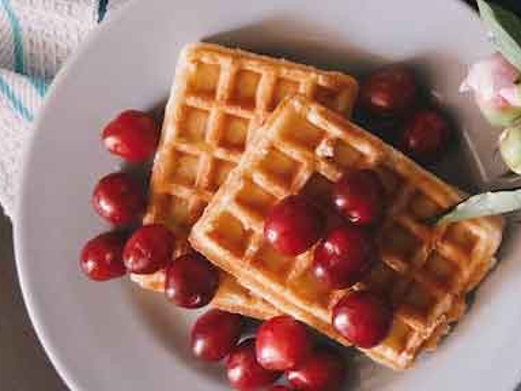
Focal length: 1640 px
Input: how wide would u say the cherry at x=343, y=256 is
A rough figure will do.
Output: about 24 mm
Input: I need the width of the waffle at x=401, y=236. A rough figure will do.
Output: about 88 mm
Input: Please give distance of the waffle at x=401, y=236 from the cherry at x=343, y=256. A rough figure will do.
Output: about 45 mm
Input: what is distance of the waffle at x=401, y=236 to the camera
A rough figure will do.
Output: about 759 mm
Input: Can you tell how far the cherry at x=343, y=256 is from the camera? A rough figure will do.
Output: about 723 mm
